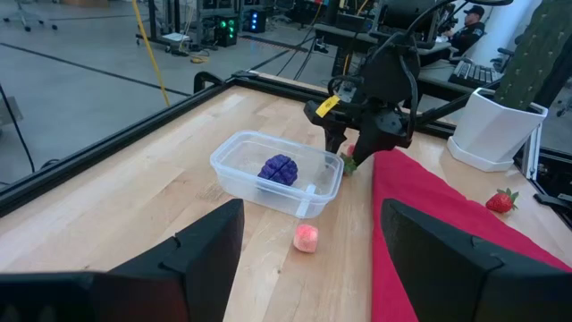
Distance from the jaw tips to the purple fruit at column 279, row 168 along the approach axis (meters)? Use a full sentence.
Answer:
Moving straight along its axis, the tool tip reaches the level of the purple fruit at column 279, row 168 after 0.277 m.
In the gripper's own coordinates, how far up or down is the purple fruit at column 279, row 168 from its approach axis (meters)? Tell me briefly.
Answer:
Move 0.087 m down.
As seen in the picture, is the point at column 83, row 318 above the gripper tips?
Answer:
No.
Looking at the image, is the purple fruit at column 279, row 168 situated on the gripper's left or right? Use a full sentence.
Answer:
Relative to my fingers, the purple fruit at column 279, row 168 is on my left.
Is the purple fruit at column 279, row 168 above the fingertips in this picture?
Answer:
Yes.
